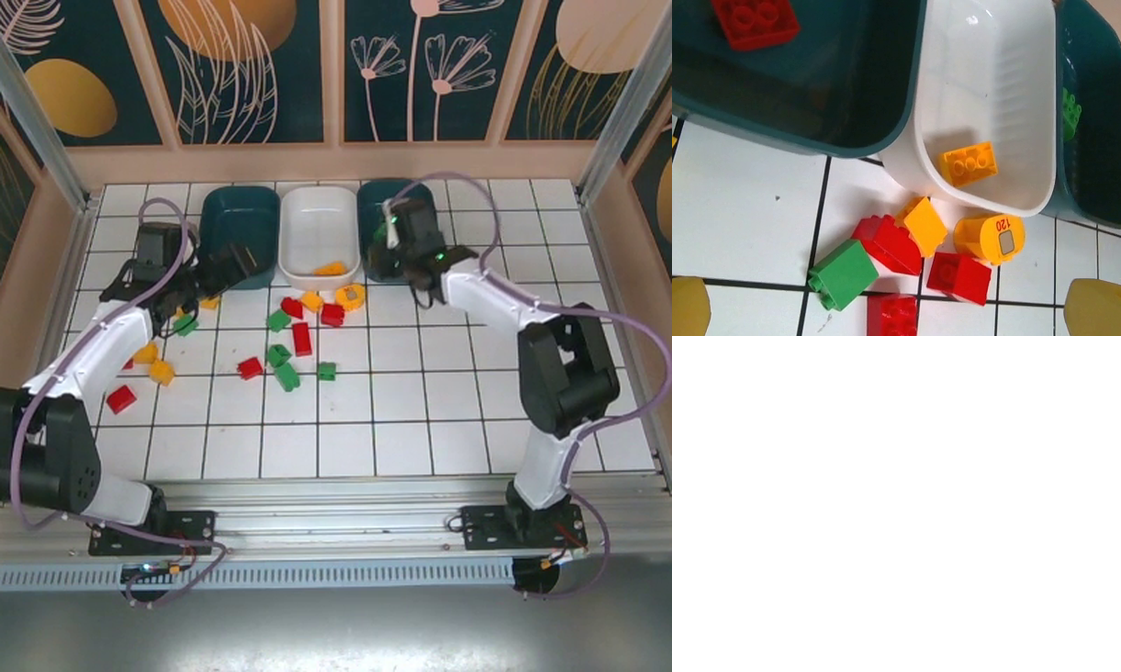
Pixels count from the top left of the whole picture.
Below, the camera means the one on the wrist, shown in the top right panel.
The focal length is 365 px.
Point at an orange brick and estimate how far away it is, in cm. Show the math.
Pixel: (968, 164)
Endpoints: (961, 148), (972, 183)
Size in pixels = sqrt((972 - 961)^2 + (183 - 148)^2) = 37 px
Real size: about 3.3 cm
Depth = focal length * real size / size in pixels = 365 * 3.3 / 37 = 32.6 cm
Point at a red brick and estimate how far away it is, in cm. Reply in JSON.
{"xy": [755, 16], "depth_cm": 22.6}
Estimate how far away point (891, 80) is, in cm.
25.1
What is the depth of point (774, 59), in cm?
25.1
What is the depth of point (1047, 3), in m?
0.359
